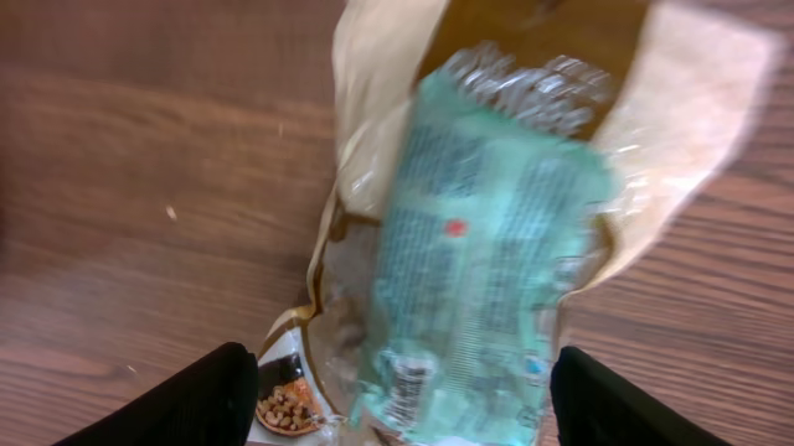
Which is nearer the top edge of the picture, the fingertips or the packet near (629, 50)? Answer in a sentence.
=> The packet near (629, 50) is closer to the top edge than the fingertips.
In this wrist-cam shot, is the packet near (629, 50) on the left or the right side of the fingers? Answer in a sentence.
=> To line up with the packet near (629, 50), the gripper must shift right.
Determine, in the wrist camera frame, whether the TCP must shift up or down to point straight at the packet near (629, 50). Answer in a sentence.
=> Aiming the end effector at the packet near (629, 50) requires, in the camera image, a move up.
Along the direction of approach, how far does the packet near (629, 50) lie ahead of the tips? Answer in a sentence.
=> Along where the gripper points, the separation between its tips and the packet near (629, 50) is 0.095 metres.
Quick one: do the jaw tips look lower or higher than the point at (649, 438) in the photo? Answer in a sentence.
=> The jaw tips are higher in the photo.
